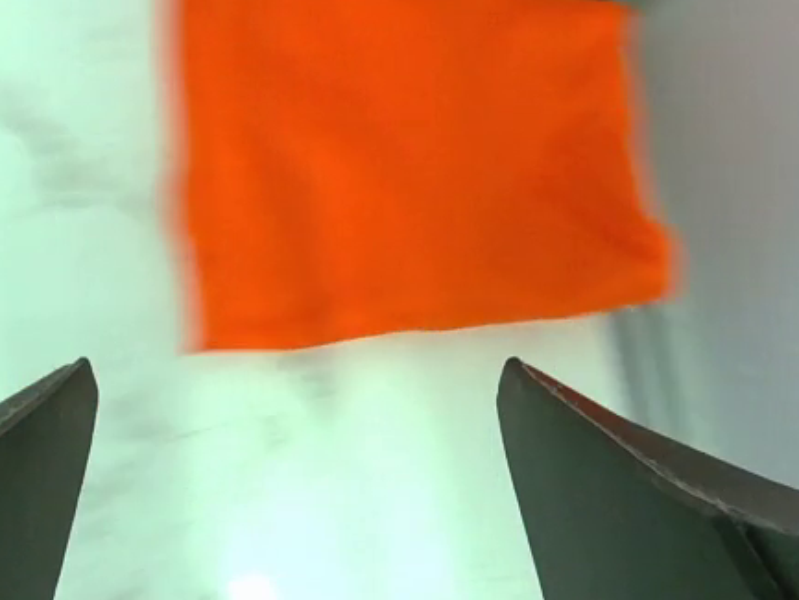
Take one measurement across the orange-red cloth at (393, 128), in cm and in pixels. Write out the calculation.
Physical size ~ 24.3 cm
Edges: (183, 153), (632, 101)
Size in pixels = sqrt((632 - 183)**2 + (153 - 101)**2) = 452 px
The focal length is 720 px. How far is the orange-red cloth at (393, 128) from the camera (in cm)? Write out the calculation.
Depth = focal length * physical size / size in pixels = 720 * 24.3 / 452 = 38.7 cm
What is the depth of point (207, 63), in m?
0.352
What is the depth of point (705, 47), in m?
0.372
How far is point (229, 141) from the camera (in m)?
0.342
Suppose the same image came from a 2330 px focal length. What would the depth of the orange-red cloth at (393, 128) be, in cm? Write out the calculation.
Depth = focal length * physical size / size in pixels = 2330 * 24.3 / 452 = 125.3 cm
